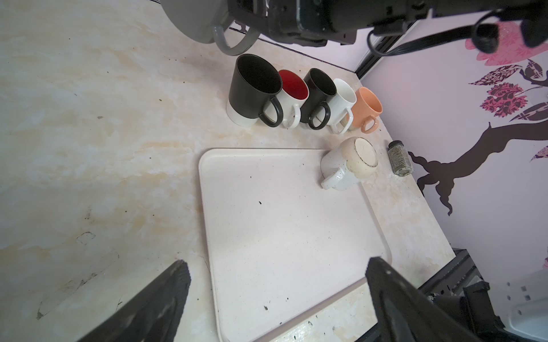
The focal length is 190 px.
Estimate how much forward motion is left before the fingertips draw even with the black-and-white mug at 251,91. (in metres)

0.27 metres forward.

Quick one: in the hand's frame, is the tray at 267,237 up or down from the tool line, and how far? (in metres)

The up/down offset of the tray at 267,237 from the tool axis, in the tool frame, is 0.16 metres down.

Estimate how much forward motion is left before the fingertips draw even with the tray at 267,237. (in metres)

0.17 metres forward.

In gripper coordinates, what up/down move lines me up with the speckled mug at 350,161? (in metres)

For the arm to point straight at the speckled mug at 350,161, its up/down shift in the end effector's frame is 0.08 metres down.

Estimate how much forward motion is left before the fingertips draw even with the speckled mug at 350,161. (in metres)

0.28 metres forward.

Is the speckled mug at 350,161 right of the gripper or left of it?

Right, no doubt.

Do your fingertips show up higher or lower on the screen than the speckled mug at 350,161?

In the frame, the fingertips appear lower than the speckled mug at 350,161.

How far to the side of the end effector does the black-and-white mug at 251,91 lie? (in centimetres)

Roughly 4 centimetres to the left for the black-and-white mug at 251,91.

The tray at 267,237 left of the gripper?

yes

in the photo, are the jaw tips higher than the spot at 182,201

No.

